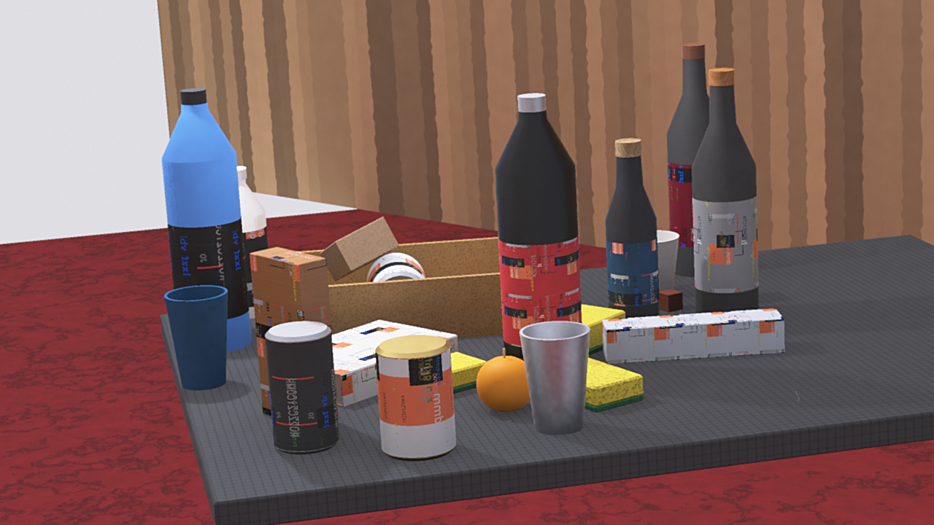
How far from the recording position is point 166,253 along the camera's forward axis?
6497 millimetres

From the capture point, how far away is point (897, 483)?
4.02 meters

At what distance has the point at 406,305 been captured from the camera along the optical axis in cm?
233.2

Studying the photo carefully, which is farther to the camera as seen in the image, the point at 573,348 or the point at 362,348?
the point at 362,348

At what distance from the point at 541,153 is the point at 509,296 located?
16.3 centimetres

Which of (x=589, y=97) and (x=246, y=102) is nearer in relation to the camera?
(x=589, y=97)

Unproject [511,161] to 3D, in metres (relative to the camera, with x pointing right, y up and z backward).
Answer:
(0.048, 0.109, -2.109)

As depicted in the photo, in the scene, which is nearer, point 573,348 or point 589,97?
point 573,348

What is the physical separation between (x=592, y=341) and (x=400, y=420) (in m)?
0.40

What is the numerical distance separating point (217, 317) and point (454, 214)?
452.1 centimetres

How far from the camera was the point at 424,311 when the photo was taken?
7.664 ft

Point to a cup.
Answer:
(199, 335)

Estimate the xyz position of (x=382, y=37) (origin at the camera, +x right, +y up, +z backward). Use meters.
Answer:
(-0.290, 0.775, -6.761)

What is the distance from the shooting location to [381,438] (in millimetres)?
1937

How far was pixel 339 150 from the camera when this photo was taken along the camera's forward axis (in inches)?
277.26

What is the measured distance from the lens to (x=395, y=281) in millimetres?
2325

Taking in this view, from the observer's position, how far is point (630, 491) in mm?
4060

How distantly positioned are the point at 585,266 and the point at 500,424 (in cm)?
399.7
